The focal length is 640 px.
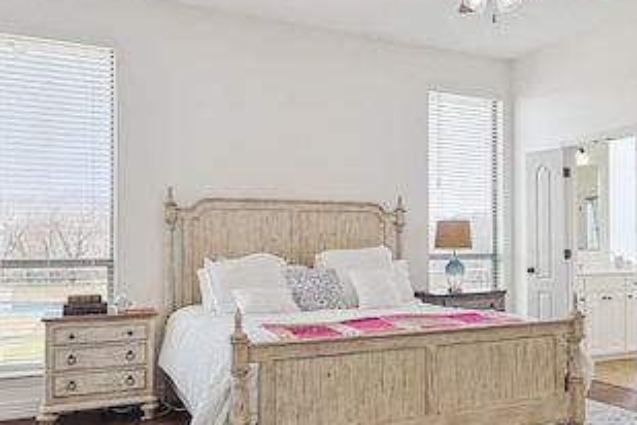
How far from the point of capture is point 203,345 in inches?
145

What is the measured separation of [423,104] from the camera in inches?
235

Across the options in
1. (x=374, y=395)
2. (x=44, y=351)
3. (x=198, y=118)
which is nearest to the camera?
(x=374, y=395)

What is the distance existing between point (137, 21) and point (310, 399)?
3.34 meters

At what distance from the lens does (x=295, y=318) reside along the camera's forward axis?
403 centimetres

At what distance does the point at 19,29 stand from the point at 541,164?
4337 mm

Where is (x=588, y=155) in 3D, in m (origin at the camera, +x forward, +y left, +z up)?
(7.07, -3.09, 0.64)

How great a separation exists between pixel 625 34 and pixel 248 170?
324 cm

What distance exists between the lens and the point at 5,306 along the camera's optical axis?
4.67 m

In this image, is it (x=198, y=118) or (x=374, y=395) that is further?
(x=198, y=118)

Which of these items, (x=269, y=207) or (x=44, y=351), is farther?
(x=269, y=207)

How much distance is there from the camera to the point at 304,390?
300cm

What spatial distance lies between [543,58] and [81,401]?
4.83m

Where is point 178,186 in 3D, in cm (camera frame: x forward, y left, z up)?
(510, 105, 19)

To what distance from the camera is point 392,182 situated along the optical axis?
5797mm

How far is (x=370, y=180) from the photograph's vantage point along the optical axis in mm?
5717

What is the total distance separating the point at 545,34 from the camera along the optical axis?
18.2 ft

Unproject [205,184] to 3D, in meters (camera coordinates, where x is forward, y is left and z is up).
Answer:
(5.18, 0.86, 0.21)

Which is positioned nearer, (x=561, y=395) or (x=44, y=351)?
(x=561, y=395)

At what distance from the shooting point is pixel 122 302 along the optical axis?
4.66 metres

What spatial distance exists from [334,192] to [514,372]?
101 inches

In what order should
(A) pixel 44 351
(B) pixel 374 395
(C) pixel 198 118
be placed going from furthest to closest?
(C) pixel 198 118 → (A) pixel 44 351 → (B) pixel 374 395

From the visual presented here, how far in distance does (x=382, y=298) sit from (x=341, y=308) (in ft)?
1.02
